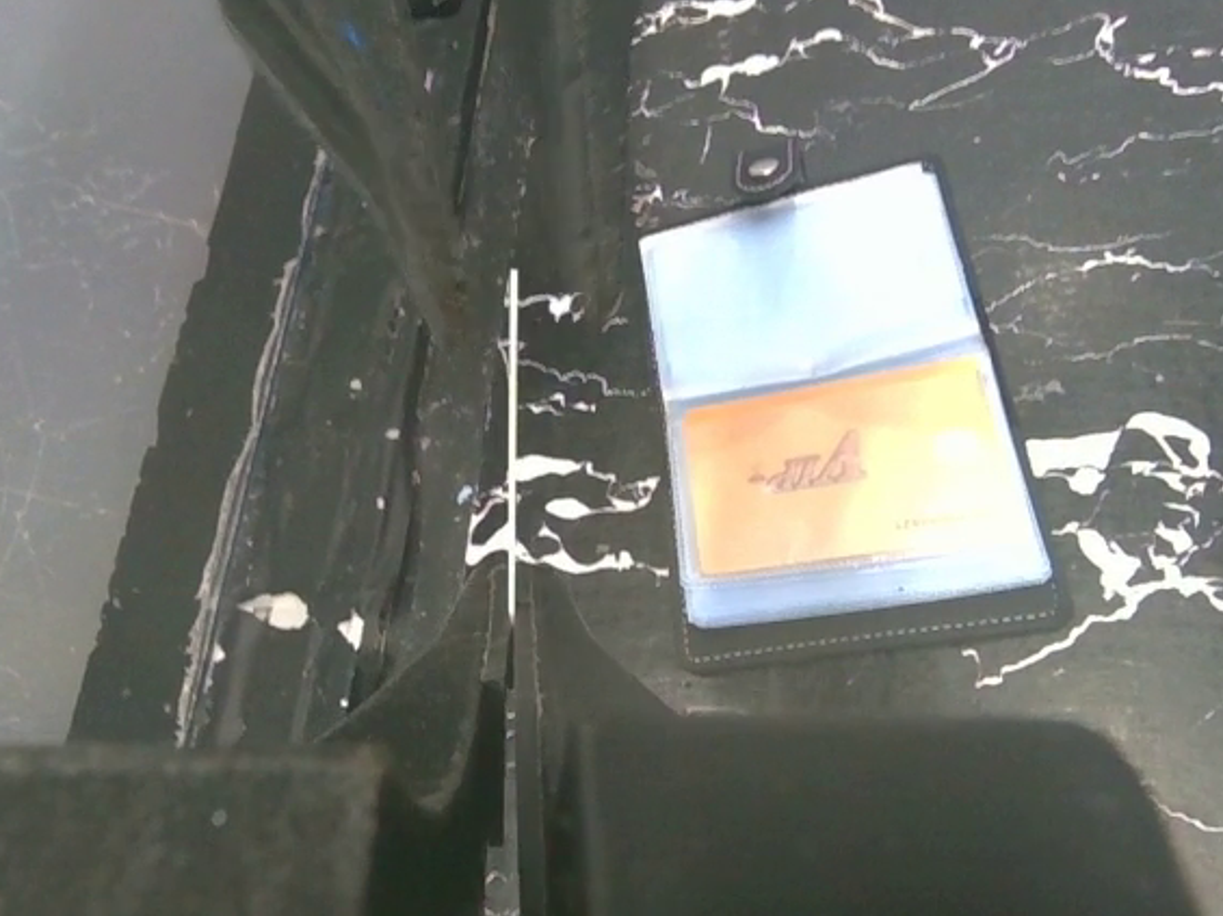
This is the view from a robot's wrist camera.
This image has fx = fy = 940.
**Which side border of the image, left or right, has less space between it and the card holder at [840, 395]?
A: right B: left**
A

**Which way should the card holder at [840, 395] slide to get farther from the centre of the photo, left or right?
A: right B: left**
A

